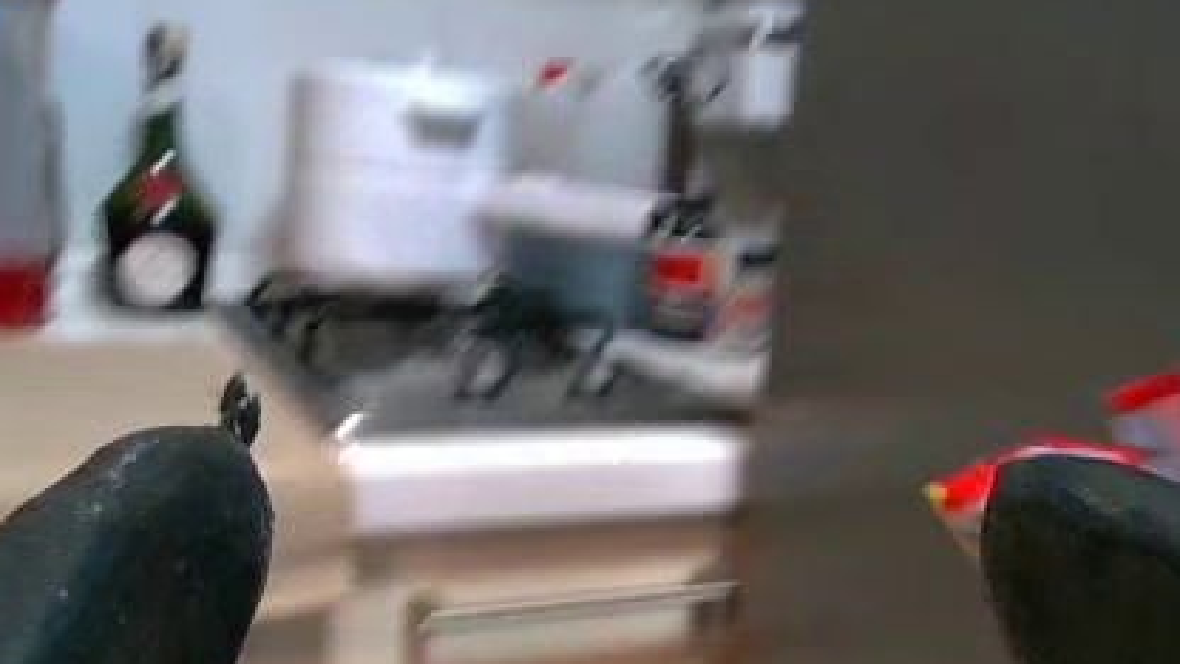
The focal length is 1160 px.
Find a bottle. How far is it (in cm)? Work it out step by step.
Position in the image: (160, 219)
Edges: (160, 24), (160, 310)
Apparent size = 310 - 24 = 286 px
Actual size: about 23.8 cm
Depth = focal length * actual size / apparent size = 1160 * 23.8 / 286 = 96.5 cm
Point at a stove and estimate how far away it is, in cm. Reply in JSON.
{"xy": [494, 358], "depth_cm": 84.2}
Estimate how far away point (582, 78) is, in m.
1.095
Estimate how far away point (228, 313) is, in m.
0.975
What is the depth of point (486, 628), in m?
0.651
